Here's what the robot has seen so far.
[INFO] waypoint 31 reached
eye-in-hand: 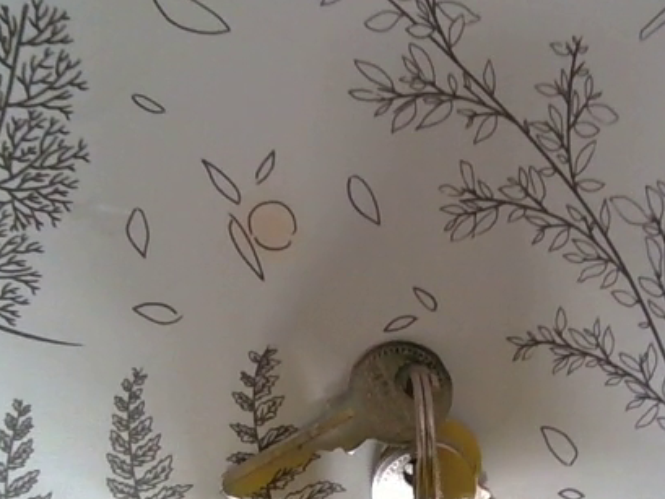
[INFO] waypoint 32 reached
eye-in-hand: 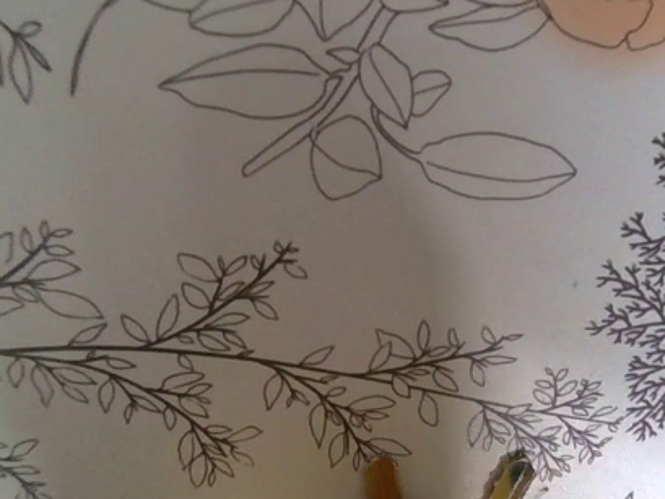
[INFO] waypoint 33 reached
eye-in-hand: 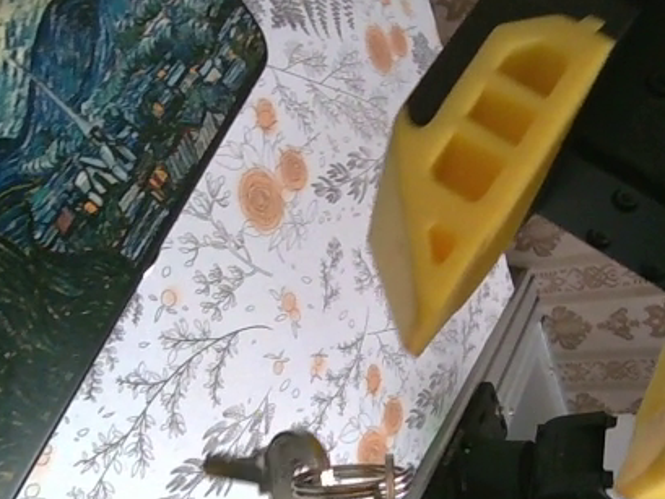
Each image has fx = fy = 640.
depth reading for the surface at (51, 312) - 18.6cm
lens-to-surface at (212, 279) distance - 35.4cm
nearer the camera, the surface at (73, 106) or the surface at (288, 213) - the surface at (73, 106)
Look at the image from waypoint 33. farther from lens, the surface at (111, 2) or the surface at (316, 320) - the surface at (316, 320)
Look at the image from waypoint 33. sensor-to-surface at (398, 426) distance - 48.8cm
